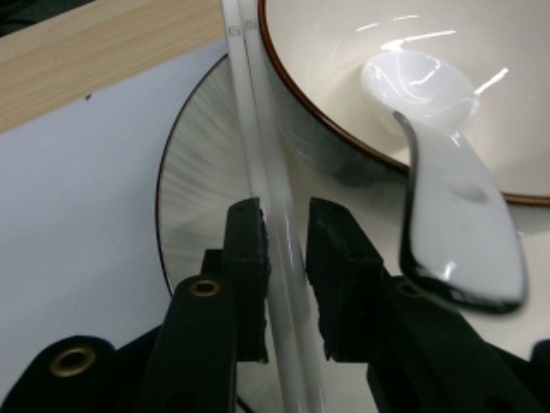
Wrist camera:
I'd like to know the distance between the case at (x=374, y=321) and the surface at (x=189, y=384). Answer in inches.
Not in the image
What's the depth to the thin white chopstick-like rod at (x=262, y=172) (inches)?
4.3 in
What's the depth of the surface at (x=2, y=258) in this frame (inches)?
5.8 in
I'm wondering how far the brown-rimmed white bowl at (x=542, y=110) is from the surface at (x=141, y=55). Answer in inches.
7.8 in
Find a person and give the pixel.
Not in view
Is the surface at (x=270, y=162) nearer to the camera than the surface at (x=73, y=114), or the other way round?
The surface at (x=270, y=162)
